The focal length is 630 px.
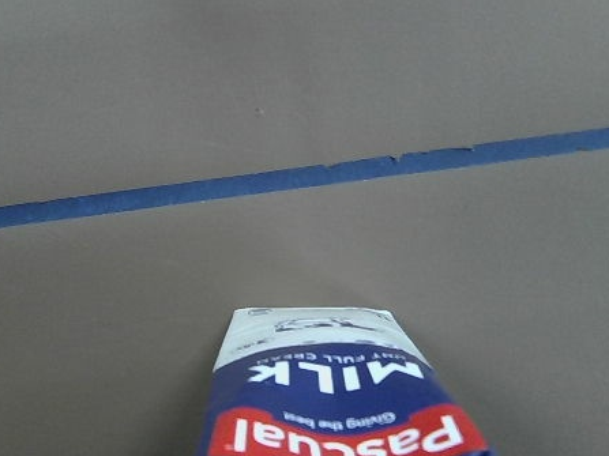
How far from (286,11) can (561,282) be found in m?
0.182

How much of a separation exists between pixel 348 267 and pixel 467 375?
7.8 centimetres

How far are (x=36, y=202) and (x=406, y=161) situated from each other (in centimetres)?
17.5

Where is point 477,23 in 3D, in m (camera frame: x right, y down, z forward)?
(0.080, -0.095, 0.297)

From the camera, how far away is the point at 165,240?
29.8 cm

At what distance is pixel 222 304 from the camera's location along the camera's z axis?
0.301 meters

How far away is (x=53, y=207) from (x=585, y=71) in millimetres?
257

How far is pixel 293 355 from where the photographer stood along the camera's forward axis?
17.7 centimetres

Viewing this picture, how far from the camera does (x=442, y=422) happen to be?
139 mm

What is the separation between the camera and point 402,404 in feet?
0.488

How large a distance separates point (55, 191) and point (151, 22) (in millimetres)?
91

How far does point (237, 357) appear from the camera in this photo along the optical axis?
194mm

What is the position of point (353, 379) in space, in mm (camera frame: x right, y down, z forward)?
(13, 39, 165)

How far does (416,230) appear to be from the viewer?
301 millimetres

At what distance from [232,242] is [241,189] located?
2.6cm

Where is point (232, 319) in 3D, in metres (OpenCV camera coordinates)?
(-0.033, 0.042, 0.288)

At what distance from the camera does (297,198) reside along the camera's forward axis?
29.9 centimetres

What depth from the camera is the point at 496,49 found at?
29.8cm
